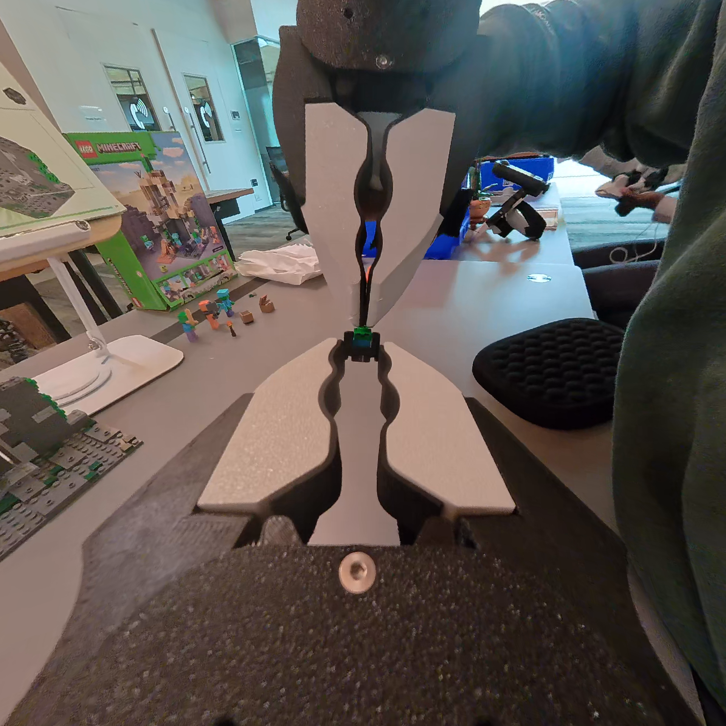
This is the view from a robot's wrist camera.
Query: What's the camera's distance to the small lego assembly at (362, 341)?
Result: Approx. 0.13 meters
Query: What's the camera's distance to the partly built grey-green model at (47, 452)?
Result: Approx. 0.29 meters
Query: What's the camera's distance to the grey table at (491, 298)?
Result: Approx. 0.47 meters
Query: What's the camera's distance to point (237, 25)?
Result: Approx. 4.66 meters
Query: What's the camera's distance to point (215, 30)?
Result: Approx. 4.63 meters
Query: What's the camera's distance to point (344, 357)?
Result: Approx. 0.13 meters
